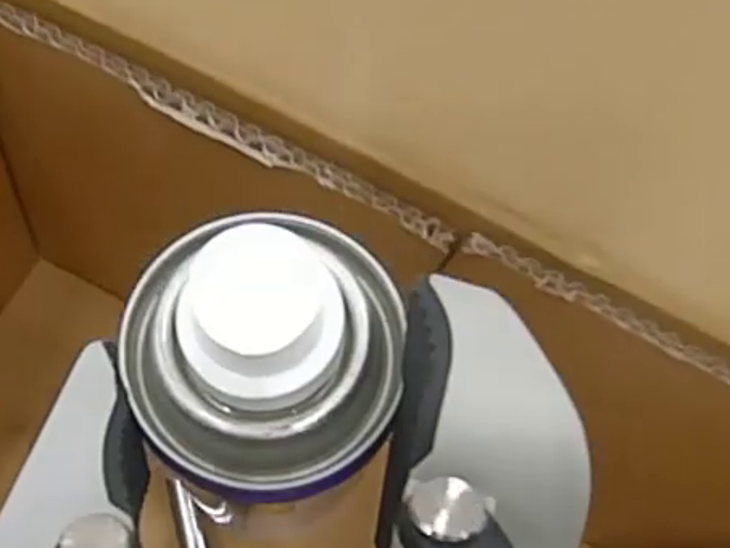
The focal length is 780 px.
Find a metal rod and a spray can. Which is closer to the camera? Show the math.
Metal rod: pixel (192, 531), depth ≈ 30.0 cm
Spray can: pixel (263, 329), depth ≈ 10.4 cm
Depths: 10.4 < 30.0
Answer: spray can
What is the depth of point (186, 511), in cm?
30.1
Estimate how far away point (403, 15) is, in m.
0.194
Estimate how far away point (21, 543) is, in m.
0.096
